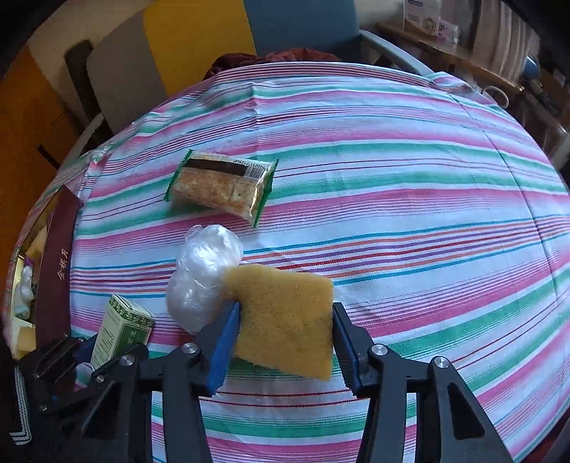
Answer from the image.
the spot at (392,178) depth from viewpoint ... 17.1cm
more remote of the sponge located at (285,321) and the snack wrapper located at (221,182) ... the snack wrapper
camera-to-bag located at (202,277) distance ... 12.2cm
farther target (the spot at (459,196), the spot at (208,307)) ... the spot at (459,196)
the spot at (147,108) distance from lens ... 65.1cm
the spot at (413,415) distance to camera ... 9.4cm
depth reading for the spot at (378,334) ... 12.5cm
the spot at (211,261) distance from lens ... 12.5cm
